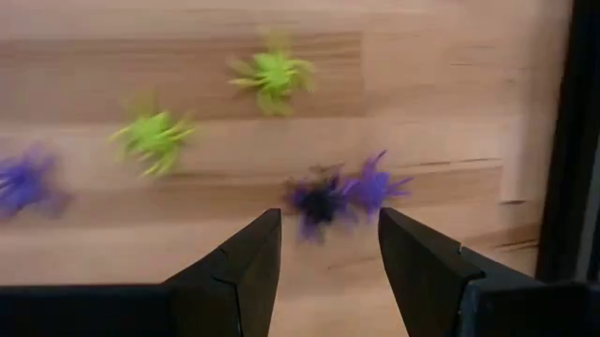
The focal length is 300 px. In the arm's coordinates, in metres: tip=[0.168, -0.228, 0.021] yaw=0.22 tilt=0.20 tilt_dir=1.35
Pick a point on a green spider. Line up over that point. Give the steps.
Green spider: pixel (155, 135)
Spot straight below the gripper: (323, 197)
Gap right in the picture ≈ -0.071 m
Gap up in the picture ≈ 0.029 m
Picture right, in the arm's axes = (cos(yaw), sin(yaw)) = (cos(0.22), sin(0.22)) = (0.976, 0.218)
Picture up, in the arm's axes = (-sin(yaw), cos(yaw)) = (-0.218, 0.976)
Move = gap right × picture right + gap up × picture up = -0.071 × (0.976, 0.218) + 0.029 × (-0.218, 0.976) = (-0.076, 0.013) m
Goal = tip + move = (0.168, -0.228) + (-0.076, 0.013) = (0.092, -0.215) m
Length of the move = √((-0.076)² + 0.013²) = 0.077 m
Lined up before the move (within 0.02 m)? 0.077 ≥ 0.02, so no
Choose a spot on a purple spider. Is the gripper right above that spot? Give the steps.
Purple spider: pixel (25, 191)
Spot straight below the gripper: (323, 197)
Gap right in the picture ≈ -0.124 m
Gap up in the picture ≈ 0.007 m
Picture right, in the arm's axes = (cos(yaw), sin(yaw)) = (cos(0.22), sin(0.22)) = (0.976, 0.218)
Picture up, in the arm's axes = (-sin(yaw), cos(yaw)) = (-0.218, 0.976)
Move = gap right × picture right + gap up × picture up = -0.124 × (0.976, 0.218) + 0.007 × (-0.218, 0.976) = (-0.123, -0.020) m
Goal = tip + move = (0.168, -0.228) + (-0.123, -0.020) = (0.045, -0.248) m
Length of the move = √((-0.123)² + (-0.020)²) = 0.125 m
Lined up (within 0.02 m)? 0.125 ≥ 0.02, so no
